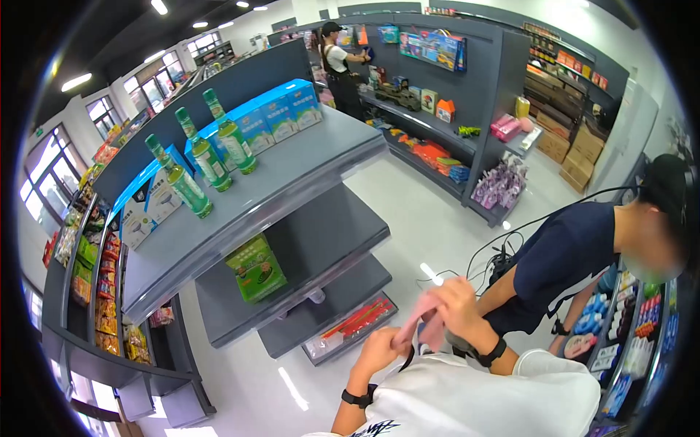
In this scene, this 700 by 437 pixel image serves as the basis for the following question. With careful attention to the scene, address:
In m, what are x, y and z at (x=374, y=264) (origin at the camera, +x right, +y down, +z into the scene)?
(0.068, 0.184, 1.010)

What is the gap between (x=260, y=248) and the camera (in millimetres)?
626

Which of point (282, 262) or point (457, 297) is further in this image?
point (282, 262)

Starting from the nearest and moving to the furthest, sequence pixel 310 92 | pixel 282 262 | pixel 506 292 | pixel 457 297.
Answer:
pixel 457 297, pixel 310 92, pixel 506 292, pixel 282 262

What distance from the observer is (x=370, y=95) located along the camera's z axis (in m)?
2.524

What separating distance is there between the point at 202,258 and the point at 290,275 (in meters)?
0.322

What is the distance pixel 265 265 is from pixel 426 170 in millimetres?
2228

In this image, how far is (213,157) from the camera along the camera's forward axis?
1.115ft

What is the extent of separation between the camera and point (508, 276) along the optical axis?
1.630ft

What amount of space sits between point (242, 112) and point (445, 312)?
58.1 cm

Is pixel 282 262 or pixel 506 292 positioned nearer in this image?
pixel 506 292

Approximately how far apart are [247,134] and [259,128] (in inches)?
1.17

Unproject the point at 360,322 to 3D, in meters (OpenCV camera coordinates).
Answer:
(0.006, 0.662, 1.400)

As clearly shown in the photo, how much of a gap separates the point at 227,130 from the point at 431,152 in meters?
2.279

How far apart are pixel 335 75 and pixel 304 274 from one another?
2450 mm

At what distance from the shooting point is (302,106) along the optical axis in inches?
16.94

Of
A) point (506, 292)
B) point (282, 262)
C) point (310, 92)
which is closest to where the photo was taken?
point (310, 92)

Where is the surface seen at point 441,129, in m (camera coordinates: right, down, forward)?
(0.794, -0.909, 1.934)

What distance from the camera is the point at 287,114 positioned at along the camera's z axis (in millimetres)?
420

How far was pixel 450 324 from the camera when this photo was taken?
38.8cm

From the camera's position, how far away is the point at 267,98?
1.297 feet

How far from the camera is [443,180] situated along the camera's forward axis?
2.205 metres
